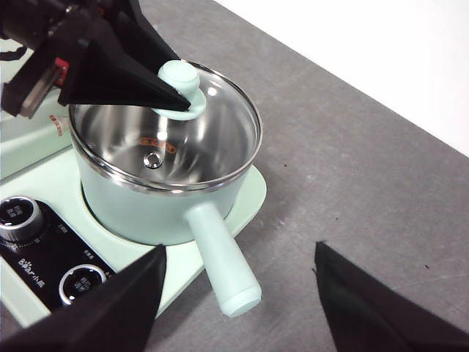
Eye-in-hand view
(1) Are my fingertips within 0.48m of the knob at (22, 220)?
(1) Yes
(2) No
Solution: 1
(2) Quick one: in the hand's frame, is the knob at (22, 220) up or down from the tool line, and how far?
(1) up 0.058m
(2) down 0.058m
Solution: 2
